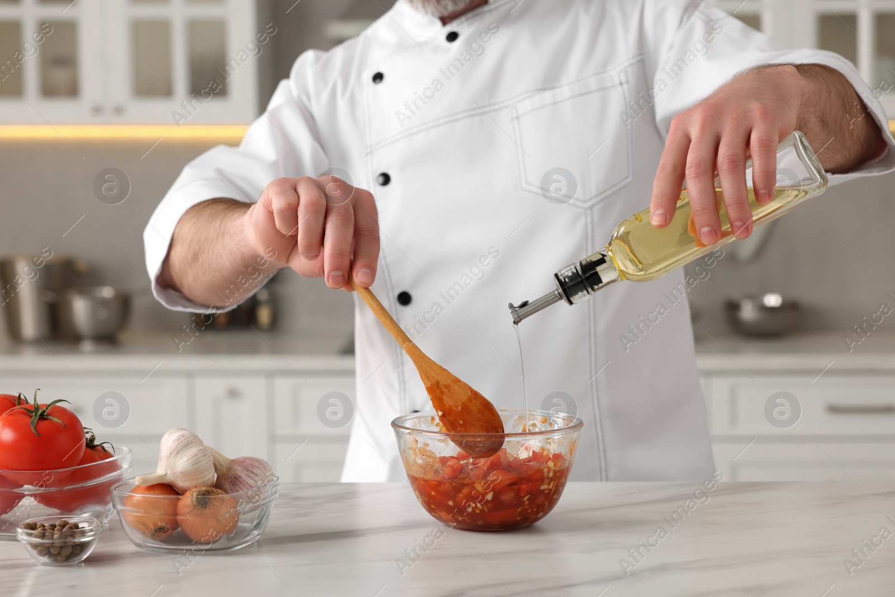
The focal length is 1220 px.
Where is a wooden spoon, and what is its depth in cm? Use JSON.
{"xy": [446, 391], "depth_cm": 109.9}
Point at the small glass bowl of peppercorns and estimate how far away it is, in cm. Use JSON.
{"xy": [60, 538], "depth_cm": 97.9}
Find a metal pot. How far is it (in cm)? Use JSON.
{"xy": [763, 314], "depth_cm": 261.4}
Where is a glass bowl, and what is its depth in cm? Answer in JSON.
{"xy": [492, 476], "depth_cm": 102.4}
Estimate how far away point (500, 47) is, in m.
1.545
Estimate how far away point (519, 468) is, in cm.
103.0
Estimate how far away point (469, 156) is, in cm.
150.9
